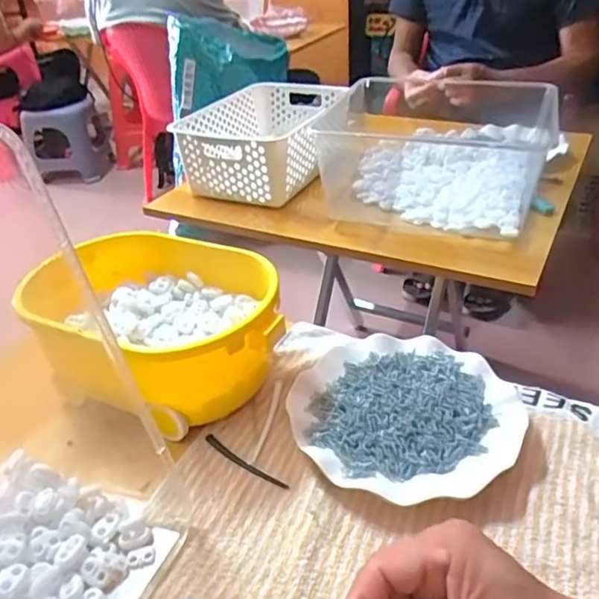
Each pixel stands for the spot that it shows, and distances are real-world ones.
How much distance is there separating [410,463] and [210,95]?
1.397m

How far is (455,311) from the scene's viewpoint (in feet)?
4.691

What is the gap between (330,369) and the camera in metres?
0.522

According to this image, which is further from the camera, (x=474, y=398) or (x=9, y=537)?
(x=474, y=398)

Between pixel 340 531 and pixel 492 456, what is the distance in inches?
5.10

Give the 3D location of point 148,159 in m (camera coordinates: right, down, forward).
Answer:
(-0.568, -0.526, 2.152)

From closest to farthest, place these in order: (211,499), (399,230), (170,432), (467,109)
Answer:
1. (211,499)
2. (170,432)
3. (399,230)
4. (467,109)

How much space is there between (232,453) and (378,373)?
0.147 m

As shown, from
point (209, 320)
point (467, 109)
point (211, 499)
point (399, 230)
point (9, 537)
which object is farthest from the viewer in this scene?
point (467, 109)

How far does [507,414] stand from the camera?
47.5cm

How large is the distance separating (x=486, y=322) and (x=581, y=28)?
673 millimetres

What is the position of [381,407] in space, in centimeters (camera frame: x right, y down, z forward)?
(6.8, 9.0, 47.7)

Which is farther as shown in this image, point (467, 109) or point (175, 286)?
point (467, 109)

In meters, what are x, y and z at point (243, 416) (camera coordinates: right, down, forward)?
(-0.050, 0.103, 0.503)

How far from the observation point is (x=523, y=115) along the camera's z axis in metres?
1.206

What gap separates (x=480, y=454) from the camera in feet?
1.431

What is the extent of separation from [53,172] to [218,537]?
7.559 feet

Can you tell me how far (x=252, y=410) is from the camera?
0.511m

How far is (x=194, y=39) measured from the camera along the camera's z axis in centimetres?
153.0

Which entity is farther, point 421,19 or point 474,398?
point 421,19

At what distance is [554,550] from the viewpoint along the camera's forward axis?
0.385 meters

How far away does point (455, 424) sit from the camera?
1.514 feet

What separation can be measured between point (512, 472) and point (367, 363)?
0.156m
